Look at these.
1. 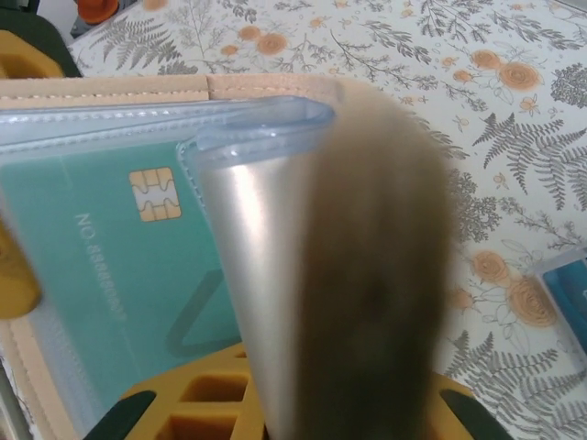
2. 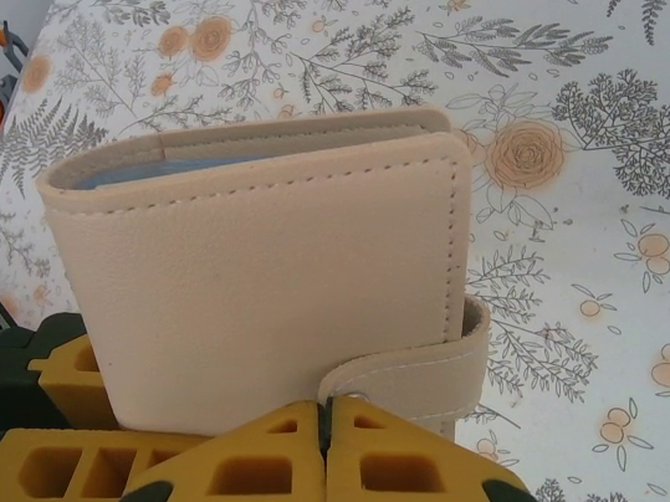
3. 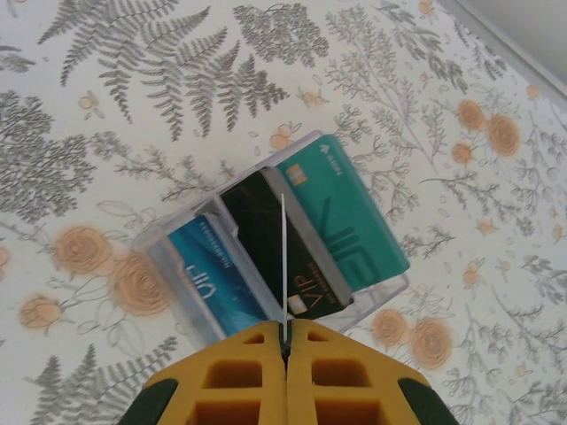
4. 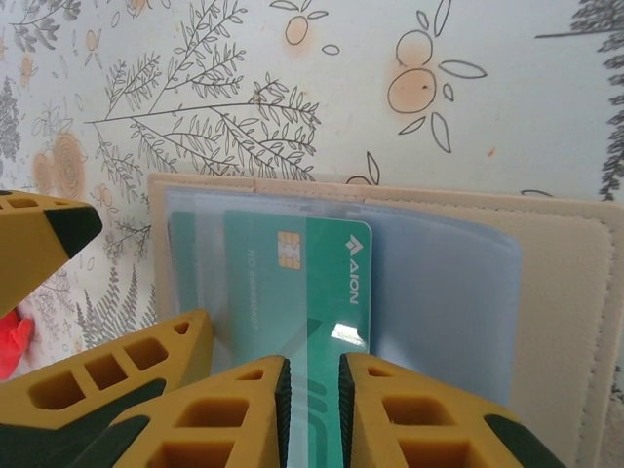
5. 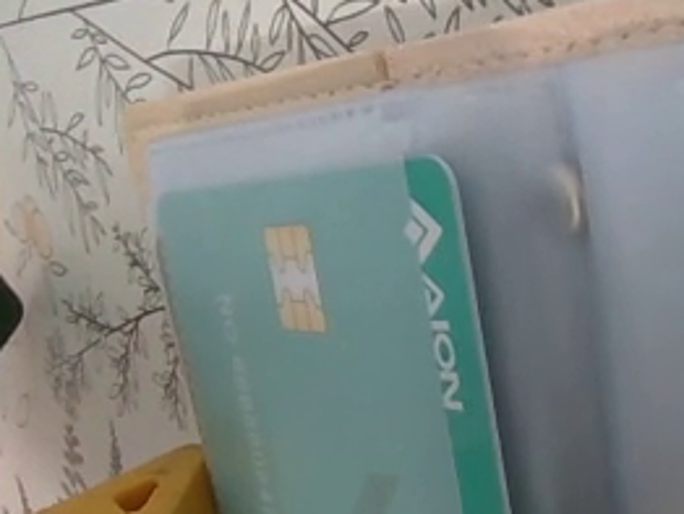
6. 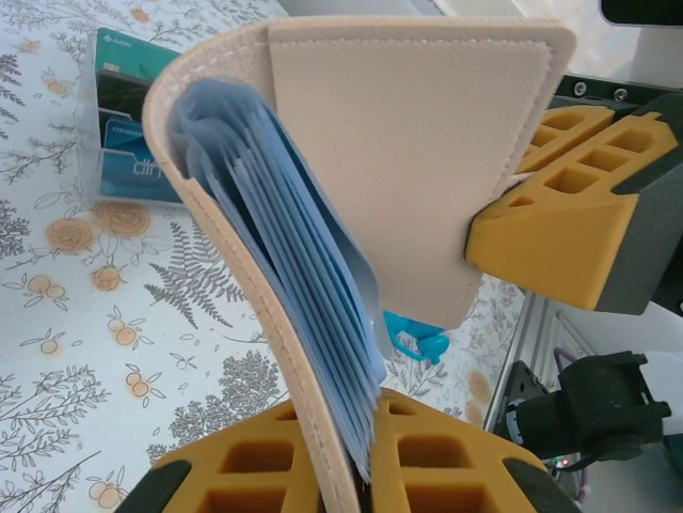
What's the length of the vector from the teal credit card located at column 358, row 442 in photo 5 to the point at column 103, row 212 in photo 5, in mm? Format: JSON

{"estimate_mm": 91}

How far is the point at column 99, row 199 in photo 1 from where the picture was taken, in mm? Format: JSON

{"estimate_mm": 83}

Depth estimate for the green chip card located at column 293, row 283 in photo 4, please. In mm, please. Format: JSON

{"estimate_mm": 117}

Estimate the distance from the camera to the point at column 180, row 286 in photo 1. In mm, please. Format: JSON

{"estimate_mm": 96}

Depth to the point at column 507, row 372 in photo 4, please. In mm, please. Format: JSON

{"estimate_mm": 92}

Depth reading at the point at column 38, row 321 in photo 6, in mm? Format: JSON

{"estimate_mm": 254}

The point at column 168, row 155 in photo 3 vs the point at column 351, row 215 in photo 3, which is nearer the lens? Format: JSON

{"estimate": "point at column 351, row 215 in photo 3"}

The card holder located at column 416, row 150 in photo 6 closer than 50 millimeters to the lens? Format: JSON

{"estimate": false}

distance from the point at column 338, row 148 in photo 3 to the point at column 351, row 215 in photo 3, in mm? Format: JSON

{"estimate_mm": 37}

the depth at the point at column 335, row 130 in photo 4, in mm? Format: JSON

{"estimate_mm": 112}

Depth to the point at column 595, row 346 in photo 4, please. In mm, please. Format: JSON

{"estimate_mm": 81}

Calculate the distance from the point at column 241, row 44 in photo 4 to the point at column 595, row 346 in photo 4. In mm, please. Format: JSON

{"estimate_mm": 131}

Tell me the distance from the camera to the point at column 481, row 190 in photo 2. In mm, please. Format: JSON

{"estimate_mm": 279}

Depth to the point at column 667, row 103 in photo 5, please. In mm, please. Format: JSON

{"estimate_mm": 81}

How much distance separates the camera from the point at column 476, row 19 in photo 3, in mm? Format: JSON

{"estimate_mm": 333}

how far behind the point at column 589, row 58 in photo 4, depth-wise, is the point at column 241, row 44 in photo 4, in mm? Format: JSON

{"estimate_mm": 55}

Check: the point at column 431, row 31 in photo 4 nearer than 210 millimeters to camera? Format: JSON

{"estimate": true}

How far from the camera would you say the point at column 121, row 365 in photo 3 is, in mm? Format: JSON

{"estimate_mm": 204}

